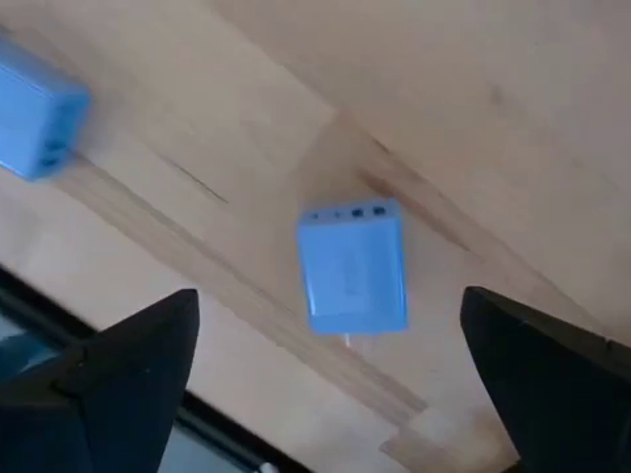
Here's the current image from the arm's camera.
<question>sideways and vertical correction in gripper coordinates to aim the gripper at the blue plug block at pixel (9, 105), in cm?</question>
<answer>13.0 cm left, then 4.4 cm up</answer>
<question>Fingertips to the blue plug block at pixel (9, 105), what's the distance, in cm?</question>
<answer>around 16.3 cm</answer>
